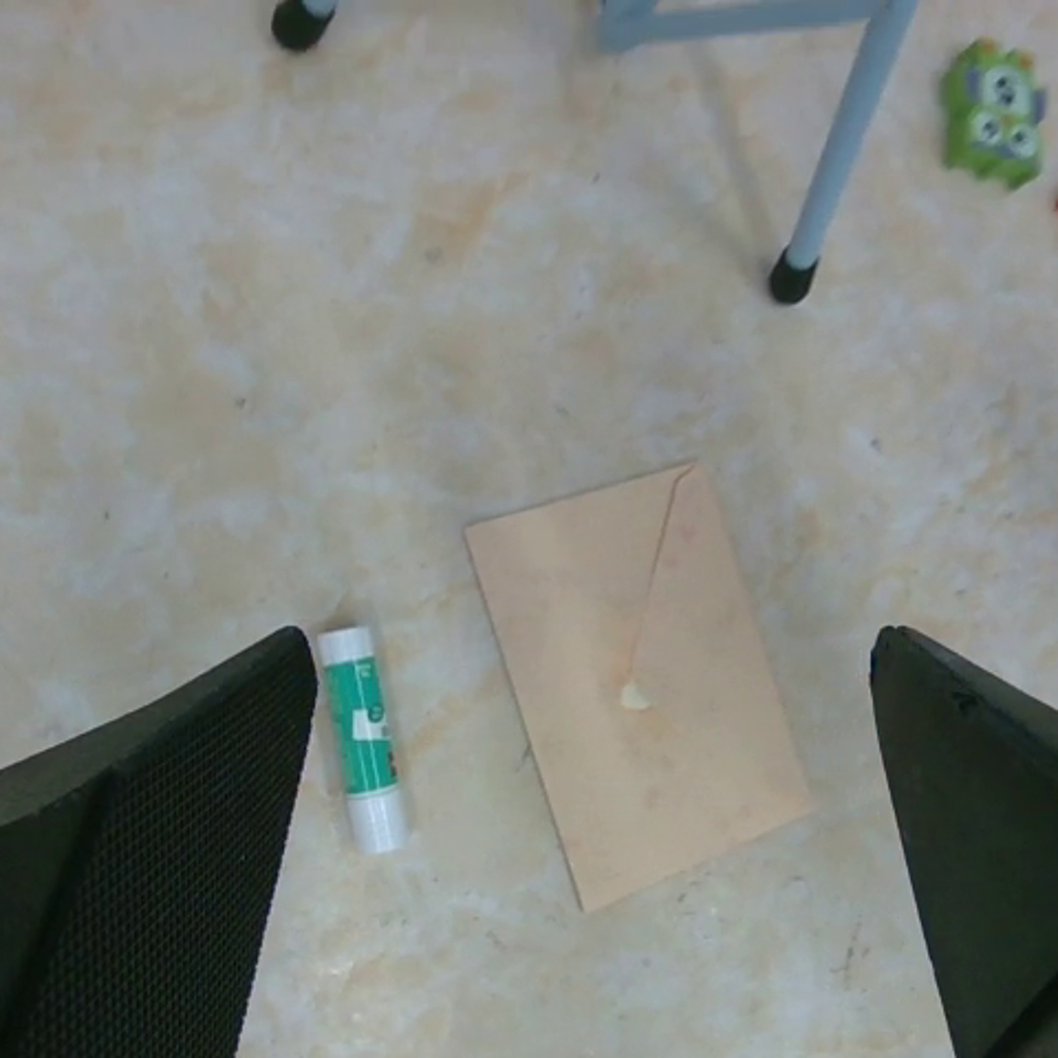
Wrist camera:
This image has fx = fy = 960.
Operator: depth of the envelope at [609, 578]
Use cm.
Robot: 40.3cm.
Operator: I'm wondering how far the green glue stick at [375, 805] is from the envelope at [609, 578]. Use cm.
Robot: 13.1cm.
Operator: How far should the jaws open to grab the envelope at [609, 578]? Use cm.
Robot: 11.1cm.
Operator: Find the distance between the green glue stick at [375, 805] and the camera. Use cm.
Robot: 34.3cm.
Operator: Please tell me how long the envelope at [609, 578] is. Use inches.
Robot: 6.3in.
